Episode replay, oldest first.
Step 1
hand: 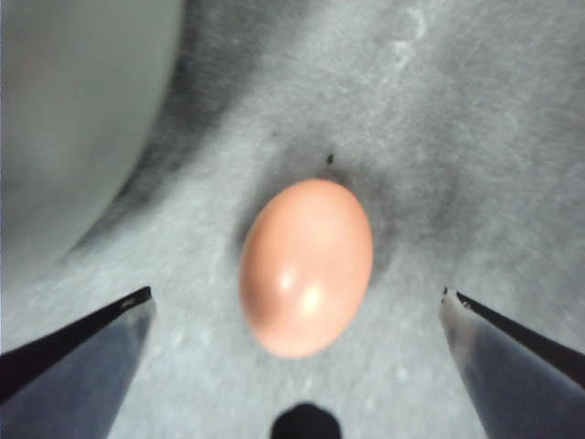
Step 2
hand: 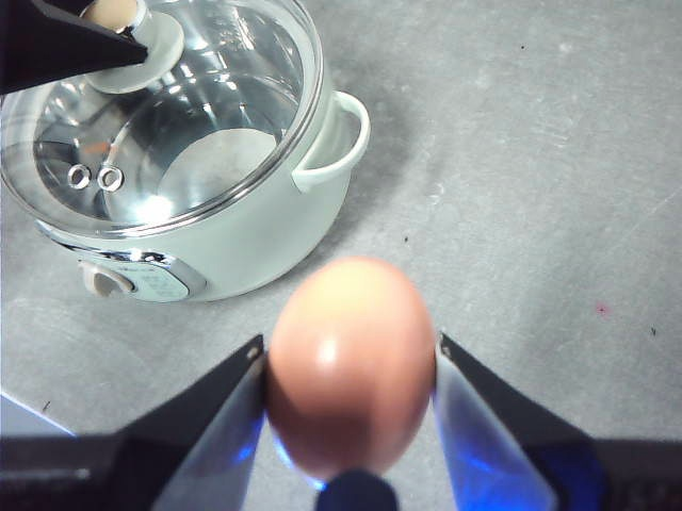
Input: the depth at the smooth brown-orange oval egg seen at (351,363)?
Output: ~103 mm
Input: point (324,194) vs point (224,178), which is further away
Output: point (224,178)
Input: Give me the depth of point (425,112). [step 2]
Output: ~470 mm
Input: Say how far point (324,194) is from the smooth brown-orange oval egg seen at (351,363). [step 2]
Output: ~269 mm
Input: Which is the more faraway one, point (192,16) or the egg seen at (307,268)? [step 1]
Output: point (192,16)
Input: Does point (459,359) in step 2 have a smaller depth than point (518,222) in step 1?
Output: yes
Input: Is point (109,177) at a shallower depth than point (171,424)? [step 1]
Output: yes
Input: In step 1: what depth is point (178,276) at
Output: ~170 mm
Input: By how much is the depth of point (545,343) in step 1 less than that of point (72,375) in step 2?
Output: 310 mm
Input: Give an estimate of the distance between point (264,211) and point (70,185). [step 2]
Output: ~149 mm
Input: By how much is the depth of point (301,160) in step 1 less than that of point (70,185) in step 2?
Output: 186 mm
